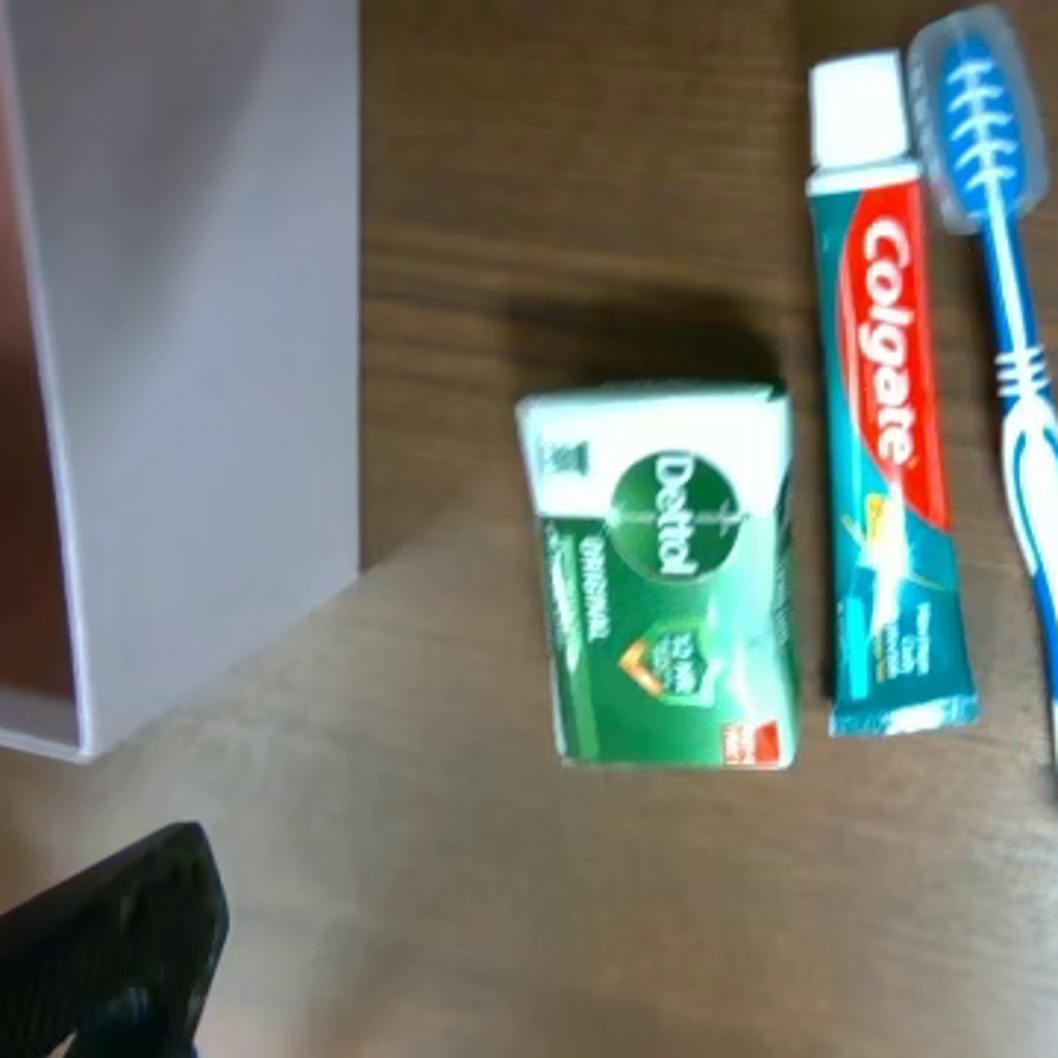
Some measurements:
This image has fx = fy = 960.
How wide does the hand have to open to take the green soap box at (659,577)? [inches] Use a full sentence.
The width of the green soap box at (659,577) is 2.0 inches.

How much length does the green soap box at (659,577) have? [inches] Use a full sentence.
Physically, the green soap box at (659,577) is about 3.4 inches in length.

